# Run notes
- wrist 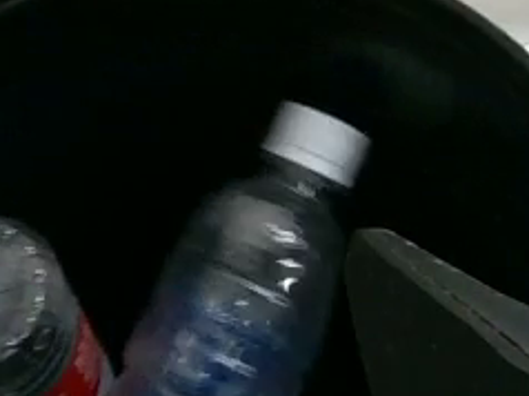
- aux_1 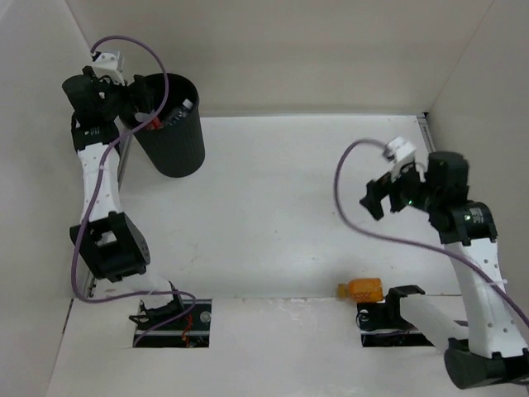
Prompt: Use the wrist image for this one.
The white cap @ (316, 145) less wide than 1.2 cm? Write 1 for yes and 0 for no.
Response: 0

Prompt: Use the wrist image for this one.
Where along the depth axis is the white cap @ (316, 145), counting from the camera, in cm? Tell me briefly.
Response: About 32.0 cm from the camera.

